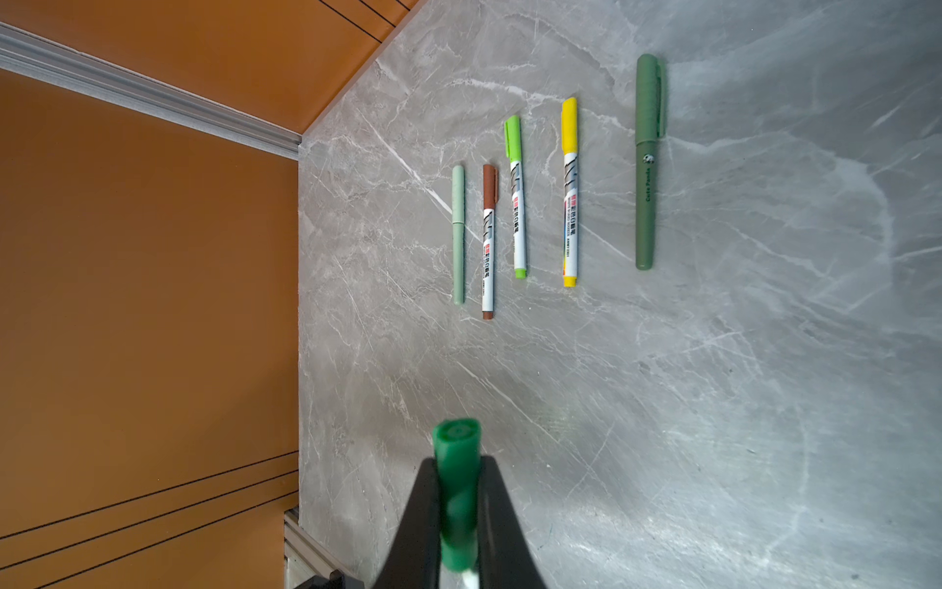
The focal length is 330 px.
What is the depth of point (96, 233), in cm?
51.9
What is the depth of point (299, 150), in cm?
70.8
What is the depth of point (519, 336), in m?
0.30
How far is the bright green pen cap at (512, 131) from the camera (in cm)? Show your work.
Actual size ≈ 3.9 cm
Endpoints: (511, 116), (514, 160)
Apparent size = √((514 - 511)² + (160 - 116)²) = 44 px
Depth = focal length × actual size / apparent size = 330 × 3.9 / 44 = 29.2 cm
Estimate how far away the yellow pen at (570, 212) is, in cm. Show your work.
Actual size ≈ 14.3 cm
Endpoints: (569, 98), (571, 286)
Apparent size = √((571 - 569)² + (286 - 98)²) = 188 px
Depth = focal length × actual size / apparent size = 330 × 14.3 / 188 = 25.1 cm
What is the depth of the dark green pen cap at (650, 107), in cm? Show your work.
Actual size ≈ 5.6 cm
Endpoints: (650, 54), (650, 140)
Apparent size = 140 - 54 = 86 px
Depth = focal length × actual size / apparent size = 330 × 5.6 / 86 = 21.5 cm
